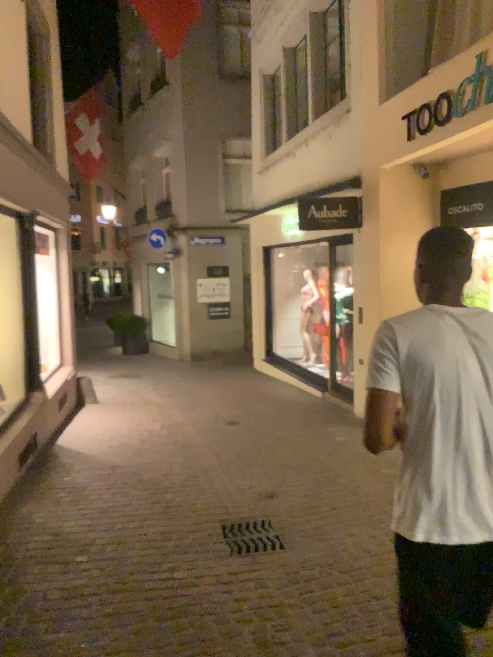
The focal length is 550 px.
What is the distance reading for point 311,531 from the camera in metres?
3.65

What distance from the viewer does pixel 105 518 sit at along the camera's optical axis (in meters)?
3.90

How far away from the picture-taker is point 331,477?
4.62 meters

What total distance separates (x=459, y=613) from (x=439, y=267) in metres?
1.08

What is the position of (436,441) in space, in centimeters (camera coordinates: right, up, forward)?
(52, -33, 150)

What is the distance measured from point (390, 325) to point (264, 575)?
6.99 feet

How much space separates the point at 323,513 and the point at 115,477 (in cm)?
185

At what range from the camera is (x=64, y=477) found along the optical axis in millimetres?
4723

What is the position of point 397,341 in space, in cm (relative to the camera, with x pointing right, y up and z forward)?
(42, -6, 153)

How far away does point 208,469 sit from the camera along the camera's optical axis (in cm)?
489

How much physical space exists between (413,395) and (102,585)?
2296 mm

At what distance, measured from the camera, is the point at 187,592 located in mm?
2932

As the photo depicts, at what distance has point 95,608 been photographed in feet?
9.16

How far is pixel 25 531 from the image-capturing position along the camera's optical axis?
3688 millimetres

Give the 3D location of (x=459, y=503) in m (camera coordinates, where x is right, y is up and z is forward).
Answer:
(0.58, -0.49, 1.50)

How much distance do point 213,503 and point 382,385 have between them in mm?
2945

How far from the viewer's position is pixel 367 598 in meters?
2.84
